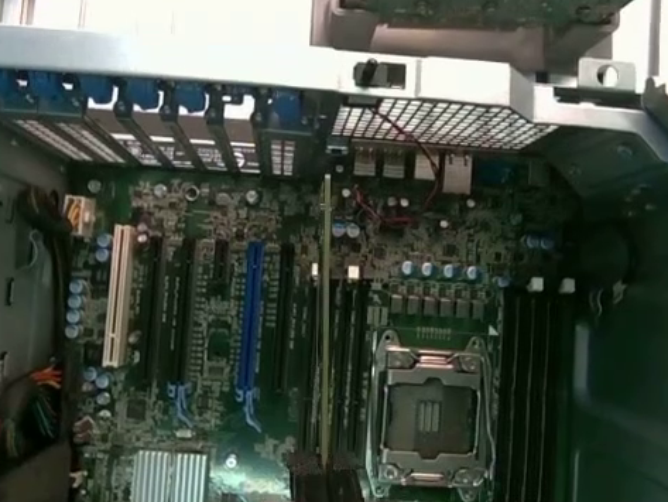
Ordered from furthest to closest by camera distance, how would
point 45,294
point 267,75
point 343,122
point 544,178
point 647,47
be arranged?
point 647,47
point 544,178
point 45,294
point 343,122
point 267,75

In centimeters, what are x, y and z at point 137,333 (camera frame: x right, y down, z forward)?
(-12.2, 5.1, 33.8)

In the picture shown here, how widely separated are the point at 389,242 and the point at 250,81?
177 mm

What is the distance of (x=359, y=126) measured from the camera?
304 mm

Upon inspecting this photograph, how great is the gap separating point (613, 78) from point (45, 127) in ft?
0.848

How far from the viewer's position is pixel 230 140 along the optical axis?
27.5cm

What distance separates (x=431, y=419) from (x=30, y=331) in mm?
247

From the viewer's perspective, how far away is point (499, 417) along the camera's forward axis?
0.357 meters

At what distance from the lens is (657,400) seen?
0.954 ft

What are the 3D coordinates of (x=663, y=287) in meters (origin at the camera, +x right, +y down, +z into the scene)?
(0.167, 0.019, 0.293)

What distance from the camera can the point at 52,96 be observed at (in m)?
0.234

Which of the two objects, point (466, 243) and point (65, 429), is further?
point (466, 243)

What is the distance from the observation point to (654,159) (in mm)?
244

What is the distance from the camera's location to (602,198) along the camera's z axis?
1.114ft

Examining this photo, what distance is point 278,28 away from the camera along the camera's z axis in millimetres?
381

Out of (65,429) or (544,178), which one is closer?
(65,429)

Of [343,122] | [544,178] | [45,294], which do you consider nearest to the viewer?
[343,122]

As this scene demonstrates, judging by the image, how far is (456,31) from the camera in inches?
15.06

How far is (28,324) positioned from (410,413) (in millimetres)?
234

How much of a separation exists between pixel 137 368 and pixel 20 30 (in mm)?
210

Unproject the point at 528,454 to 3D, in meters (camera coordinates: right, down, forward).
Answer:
(0.123, 0.129, 0.357)

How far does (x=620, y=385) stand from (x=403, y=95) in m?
0.220
